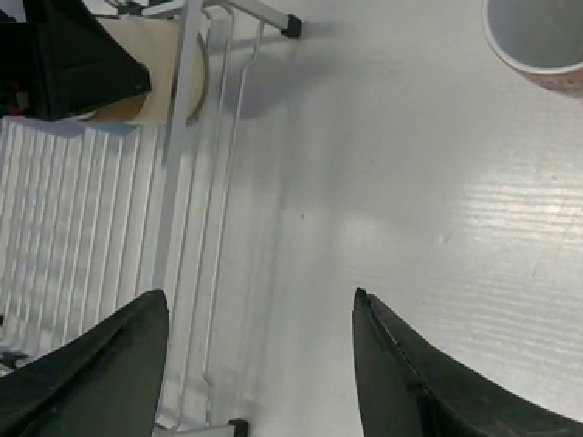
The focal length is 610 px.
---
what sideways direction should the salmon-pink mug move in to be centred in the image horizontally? left
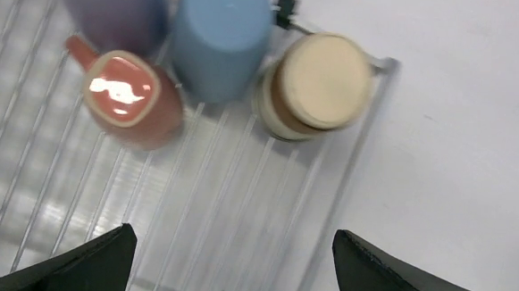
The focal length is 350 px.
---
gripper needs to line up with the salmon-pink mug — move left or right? left
